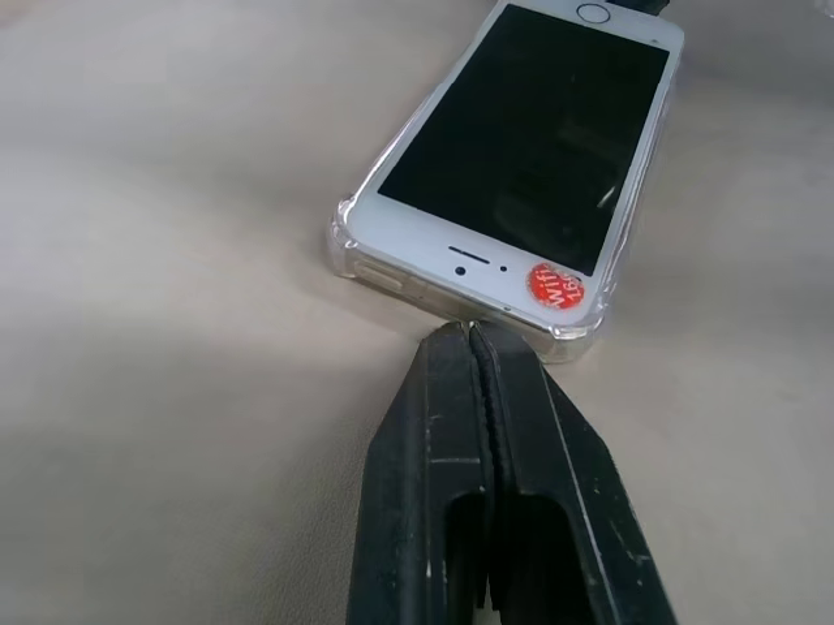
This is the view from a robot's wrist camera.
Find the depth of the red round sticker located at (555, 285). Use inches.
roughly 4.2 inches
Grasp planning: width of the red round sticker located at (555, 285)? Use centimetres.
roughly 1.2 centimetres
